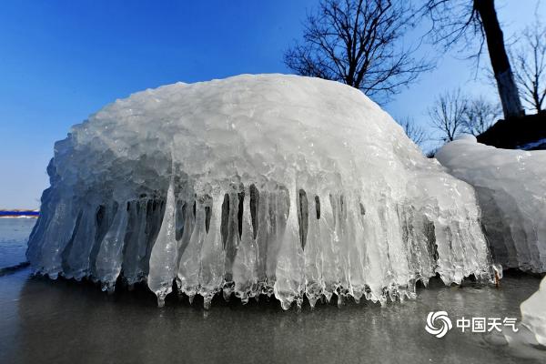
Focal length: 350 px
Does the surface at [447, 264] lie beyond 93in of the camera?
no
Report the depth value at the icy crust @ [253, 198]. Use a full sentence.
From the look of it, the icy crust @ [253, 198] is 36.6in from the camera.
How far is the icicle @ [165, 251] from where the picture was taken? Use a full sentence.
The depth of the icicle @ [165, 251] is 33.7in.
How far from the camera would you say the surface at [140, 234] is? Use a full sentence.
The picture puts the surface at [140, 234] at a depth of 40.1in.
Camera distance of the surface at [545, 296]? Use a full sentence.
The surface at [545, 296] lies at roughly 24.8in from the camera.
